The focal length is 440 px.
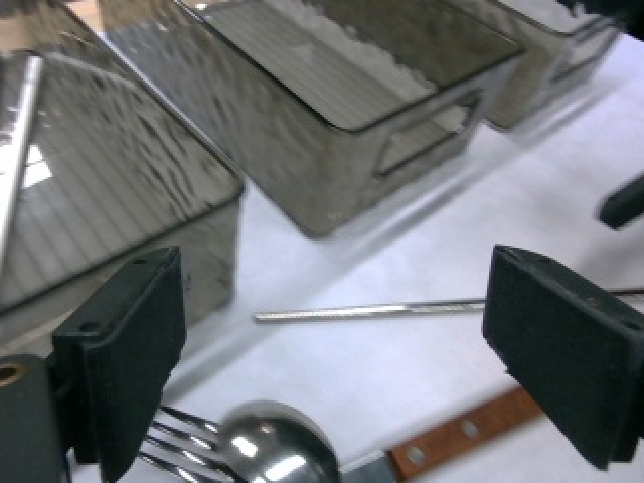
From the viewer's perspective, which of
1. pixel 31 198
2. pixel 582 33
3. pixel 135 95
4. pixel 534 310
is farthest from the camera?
pixel 582 33

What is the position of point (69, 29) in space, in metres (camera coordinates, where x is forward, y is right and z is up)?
(0.215, -0.130, 0.109)

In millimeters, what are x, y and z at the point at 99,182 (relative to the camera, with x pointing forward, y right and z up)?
(238, -125, 33)

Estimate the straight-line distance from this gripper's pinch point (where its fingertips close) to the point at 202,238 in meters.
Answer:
0.06

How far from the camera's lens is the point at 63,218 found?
0.720 ft

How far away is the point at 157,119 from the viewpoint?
18.5cm

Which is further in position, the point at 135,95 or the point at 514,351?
the point at 135,95

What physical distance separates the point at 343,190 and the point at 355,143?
0.102 feet

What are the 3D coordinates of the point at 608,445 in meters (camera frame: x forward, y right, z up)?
(0.071, 0.046, -0.033)

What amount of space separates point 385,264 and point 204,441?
0.13 meters

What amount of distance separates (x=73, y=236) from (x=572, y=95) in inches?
15.85

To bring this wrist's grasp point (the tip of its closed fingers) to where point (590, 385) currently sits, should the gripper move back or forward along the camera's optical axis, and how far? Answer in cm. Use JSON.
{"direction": "back", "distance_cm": 4.0}

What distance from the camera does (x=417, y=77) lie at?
1.046 feet

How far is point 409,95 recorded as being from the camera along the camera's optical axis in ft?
1.09

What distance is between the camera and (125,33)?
295 millimetres

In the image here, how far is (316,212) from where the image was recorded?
22.4 cm

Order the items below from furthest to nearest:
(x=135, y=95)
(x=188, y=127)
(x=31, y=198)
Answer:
(x=31, y=198) > (x=135, y=95) > (x=188, y=127)

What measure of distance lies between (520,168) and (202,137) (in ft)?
0.77

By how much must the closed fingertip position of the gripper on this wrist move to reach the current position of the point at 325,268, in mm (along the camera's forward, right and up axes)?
(119, -3, -8)

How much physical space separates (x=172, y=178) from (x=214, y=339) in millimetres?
79

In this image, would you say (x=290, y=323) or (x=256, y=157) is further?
(x=256, y=157)

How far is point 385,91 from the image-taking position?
33.9 centimetres

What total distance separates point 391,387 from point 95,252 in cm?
15.6

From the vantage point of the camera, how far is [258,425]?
17.0 cm

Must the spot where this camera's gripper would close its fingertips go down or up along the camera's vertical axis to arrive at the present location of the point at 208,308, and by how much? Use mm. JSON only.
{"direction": "down", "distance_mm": 24}

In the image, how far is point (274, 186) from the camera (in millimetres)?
241

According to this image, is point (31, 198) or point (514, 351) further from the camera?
point (31, 198)
